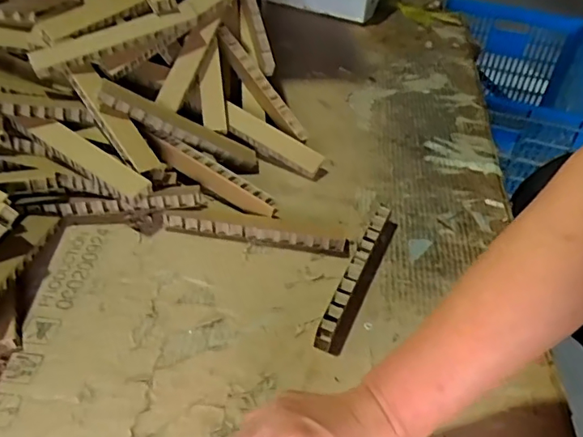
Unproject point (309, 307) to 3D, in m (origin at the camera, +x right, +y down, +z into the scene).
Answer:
(0.018, 0.088, 0.530)

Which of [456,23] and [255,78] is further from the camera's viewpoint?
[456,23]

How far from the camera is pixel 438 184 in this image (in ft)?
2.291

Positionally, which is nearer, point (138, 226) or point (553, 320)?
point (553, 320)

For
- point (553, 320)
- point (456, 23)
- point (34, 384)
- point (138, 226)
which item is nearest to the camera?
point (553, 320)

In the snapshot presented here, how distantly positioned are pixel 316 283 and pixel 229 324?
10.2 centimetres

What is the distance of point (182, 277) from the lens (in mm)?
549

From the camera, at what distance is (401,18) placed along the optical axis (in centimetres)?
108.2

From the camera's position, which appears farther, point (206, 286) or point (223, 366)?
point (206, 286)

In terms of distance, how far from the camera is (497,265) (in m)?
0.341

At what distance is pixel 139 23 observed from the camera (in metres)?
0.631

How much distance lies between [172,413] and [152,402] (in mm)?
20

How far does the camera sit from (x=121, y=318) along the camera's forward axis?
50.7 centimetres

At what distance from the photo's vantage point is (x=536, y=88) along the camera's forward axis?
1846 mm

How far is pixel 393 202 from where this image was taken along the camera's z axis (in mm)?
662

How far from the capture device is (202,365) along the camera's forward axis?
47.9cm

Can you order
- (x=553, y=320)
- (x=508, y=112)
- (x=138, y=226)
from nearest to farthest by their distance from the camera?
(x=553, y=320) < (x=138, y=226) < (x=508, y=112)

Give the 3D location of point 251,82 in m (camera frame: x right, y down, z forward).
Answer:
(-0.054, -0.183, 0.715)

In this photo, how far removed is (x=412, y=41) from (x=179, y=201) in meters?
0.625

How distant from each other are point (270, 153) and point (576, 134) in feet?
3.008

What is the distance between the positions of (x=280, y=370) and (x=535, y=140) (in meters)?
1.070

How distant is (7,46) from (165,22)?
0.203m

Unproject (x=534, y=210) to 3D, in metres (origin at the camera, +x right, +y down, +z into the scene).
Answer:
(0.154, -0.005, 0.338)
